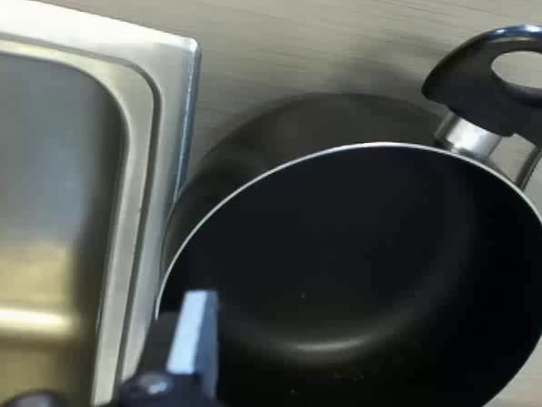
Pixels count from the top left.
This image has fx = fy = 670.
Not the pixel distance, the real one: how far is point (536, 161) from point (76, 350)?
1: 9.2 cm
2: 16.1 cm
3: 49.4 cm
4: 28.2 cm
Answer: 3
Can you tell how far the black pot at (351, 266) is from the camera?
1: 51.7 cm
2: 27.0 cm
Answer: 1
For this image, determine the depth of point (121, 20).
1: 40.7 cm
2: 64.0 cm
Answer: 1
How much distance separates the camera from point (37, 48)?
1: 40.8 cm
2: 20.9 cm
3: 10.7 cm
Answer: 1
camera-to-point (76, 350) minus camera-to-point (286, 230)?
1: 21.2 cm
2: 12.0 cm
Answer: 1
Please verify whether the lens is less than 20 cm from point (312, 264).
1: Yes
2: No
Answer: 2
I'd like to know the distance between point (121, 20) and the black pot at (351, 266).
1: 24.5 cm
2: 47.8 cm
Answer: 1
